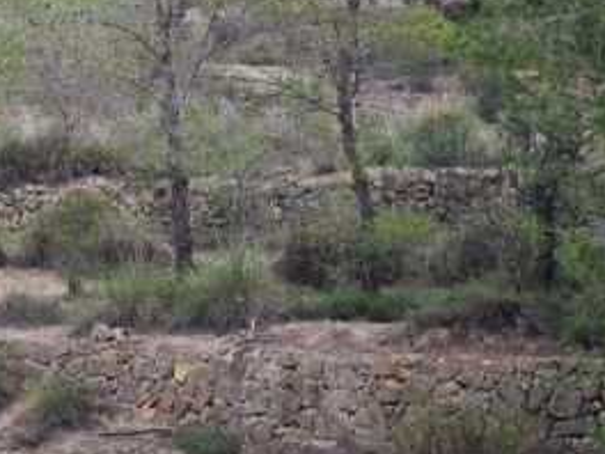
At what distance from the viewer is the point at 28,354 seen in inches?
526

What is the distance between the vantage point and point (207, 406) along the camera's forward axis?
12108 mm

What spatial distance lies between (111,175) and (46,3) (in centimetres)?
395

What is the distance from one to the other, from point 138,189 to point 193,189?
3.28ft

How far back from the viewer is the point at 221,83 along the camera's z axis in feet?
53.5

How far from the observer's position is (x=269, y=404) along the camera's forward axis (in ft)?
38.9

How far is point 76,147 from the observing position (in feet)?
65.0

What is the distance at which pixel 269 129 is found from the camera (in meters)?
18.1

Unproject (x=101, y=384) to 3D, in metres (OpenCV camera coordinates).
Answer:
(-1.91, 1.51, 12.72)

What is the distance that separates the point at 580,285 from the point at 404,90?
10.1m

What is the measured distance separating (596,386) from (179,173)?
5.87 metres

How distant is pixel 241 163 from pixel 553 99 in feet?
26.0

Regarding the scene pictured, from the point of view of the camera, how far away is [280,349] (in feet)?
40.2

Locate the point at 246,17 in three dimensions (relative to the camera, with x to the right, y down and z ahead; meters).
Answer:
(-0.65, -2.45, 15.60)

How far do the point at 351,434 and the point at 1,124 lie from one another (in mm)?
10608

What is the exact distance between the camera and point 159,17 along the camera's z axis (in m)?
15.2

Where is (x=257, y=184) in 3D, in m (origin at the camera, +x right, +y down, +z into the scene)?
(-0.60, -0.56, 17.68)

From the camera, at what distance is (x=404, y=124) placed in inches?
759
